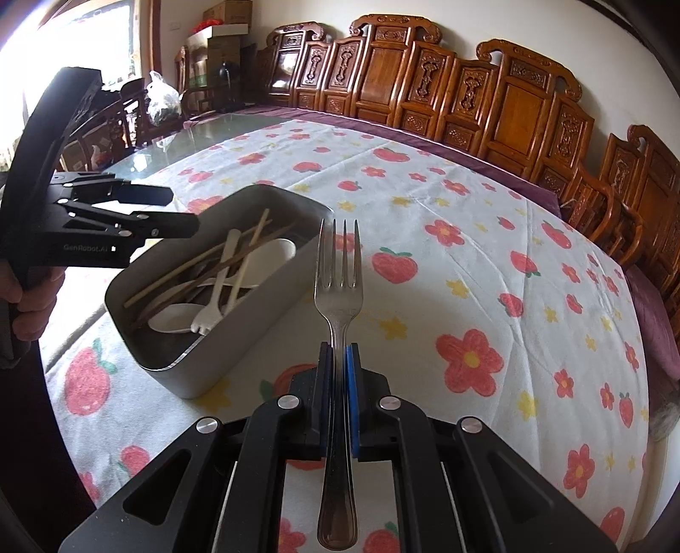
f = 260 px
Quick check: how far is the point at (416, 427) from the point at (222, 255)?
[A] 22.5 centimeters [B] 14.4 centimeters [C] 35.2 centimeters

[A]

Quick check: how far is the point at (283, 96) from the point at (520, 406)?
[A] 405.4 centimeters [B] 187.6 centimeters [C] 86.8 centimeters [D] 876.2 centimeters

[B]

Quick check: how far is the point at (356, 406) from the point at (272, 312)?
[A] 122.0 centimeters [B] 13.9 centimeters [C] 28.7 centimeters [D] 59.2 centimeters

[B]

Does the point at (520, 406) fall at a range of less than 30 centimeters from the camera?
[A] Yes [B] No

[A]

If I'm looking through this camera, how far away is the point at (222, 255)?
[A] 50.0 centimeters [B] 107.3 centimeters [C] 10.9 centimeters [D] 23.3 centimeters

[D]

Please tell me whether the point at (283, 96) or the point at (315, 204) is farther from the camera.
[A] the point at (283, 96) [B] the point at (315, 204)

[A]

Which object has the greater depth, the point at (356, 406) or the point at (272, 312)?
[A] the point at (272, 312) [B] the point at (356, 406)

[A]

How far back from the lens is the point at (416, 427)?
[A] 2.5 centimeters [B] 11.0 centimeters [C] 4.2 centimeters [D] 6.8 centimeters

[D]

